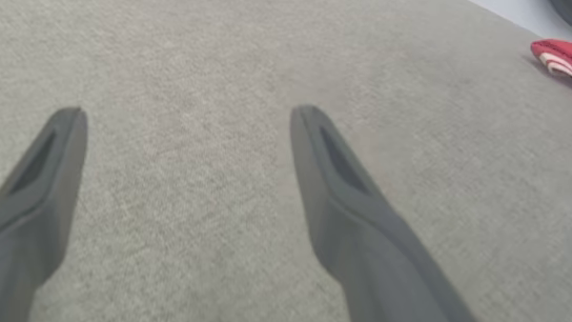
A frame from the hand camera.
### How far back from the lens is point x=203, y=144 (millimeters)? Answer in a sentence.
The depth of point x=203, y=144 is 205 millimeters.

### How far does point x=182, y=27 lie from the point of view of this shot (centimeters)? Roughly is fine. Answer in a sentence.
The depth of point x=182, y=27 is 28 centimeters.

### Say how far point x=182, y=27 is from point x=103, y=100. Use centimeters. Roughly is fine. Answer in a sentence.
The vector from point x=182, y=27 to point x=103, y=100 has a length of 9 centimeters.

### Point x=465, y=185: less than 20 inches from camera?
yes

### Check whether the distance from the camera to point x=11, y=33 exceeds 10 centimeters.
yes

